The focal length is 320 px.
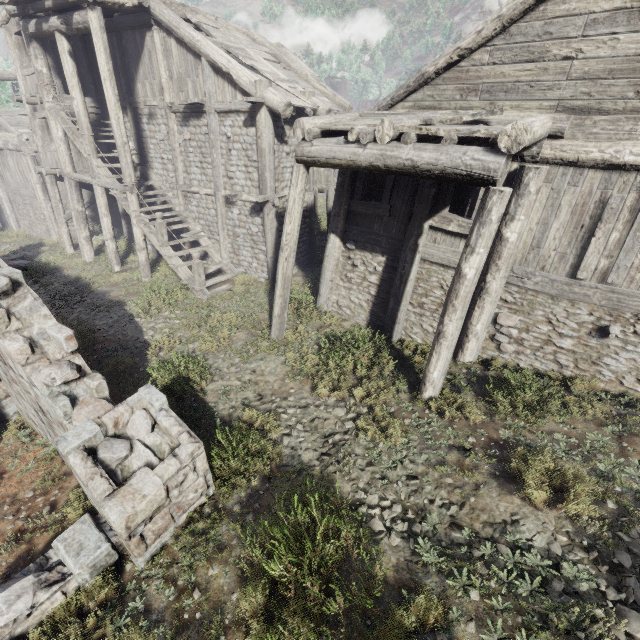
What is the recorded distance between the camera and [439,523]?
4.45m

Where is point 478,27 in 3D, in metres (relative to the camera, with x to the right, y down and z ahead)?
(3.15, -5.81, 6.36)

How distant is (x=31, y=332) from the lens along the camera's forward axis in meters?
5.24

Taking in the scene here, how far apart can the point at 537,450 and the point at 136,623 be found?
6031mm

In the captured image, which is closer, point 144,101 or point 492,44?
point 492,44

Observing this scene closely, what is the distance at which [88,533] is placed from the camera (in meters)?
4.43

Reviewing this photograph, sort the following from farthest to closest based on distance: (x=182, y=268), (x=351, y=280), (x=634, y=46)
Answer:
(x=182, y=268) > (x=351, y=280) > (x=634, y=46)

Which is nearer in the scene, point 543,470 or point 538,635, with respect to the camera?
point 538,635

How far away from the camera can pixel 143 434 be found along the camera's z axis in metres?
4.94

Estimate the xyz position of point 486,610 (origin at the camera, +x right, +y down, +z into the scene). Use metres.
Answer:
(1.83, 3.20, 3.52)

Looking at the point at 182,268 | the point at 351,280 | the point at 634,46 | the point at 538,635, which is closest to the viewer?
the point at 538,635

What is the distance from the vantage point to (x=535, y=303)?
7.12m

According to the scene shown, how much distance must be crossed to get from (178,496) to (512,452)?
5.40 m

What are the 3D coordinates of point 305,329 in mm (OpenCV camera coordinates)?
(-462, 302, 10188)

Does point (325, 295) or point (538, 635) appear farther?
point (325, 295)

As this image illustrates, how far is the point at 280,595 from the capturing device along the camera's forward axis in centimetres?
394

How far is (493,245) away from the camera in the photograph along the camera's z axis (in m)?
7.15

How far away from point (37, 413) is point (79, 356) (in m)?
1.75

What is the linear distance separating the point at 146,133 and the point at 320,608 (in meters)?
16.9

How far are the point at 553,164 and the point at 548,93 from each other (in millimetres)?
1307

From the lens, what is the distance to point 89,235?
15.7 m

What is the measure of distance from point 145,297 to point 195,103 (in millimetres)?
7190

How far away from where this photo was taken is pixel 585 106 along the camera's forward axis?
5.91 m
